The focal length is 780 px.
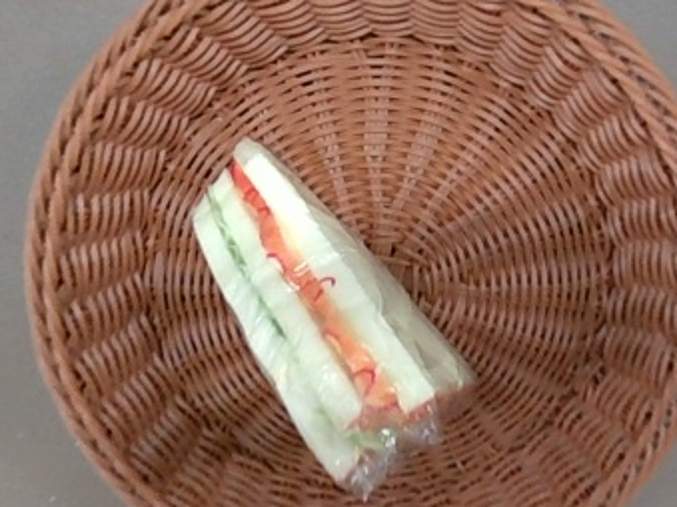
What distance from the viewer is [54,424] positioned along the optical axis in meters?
0.41

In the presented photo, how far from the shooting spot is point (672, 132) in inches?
11.91

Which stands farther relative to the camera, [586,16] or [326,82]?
[326,82]

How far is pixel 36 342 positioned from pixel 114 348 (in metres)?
0.04

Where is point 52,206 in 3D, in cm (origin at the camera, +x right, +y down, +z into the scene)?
(-11.4, -1.8, 32.8)

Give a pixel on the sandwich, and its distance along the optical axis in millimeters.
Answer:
[326, 326], 280 millimeters

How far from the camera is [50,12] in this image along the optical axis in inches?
14.62

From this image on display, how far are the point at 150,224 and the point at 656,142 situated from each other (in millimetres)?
224

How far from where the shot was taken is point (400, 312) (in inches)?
11.38

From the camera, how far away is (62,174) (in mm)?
325

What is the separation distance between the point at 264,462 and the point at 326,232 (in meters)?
0.15

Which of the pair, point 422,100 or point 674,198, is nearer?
point 674,198

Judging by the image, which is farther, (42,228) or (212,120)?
(212,120)

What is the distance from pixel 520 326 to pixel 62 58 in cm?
24.3

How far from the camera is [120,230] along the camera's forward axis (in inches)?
14.17

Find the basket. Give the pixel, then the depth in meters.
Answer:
(604,154), 0.336 meters

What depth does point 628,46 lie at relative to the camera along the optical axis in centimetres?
29.7

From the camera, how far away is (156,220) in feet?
1.22

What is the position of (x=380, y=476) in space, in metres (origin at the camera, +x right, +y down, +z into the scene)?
(0.015, 0.077, 0.261)
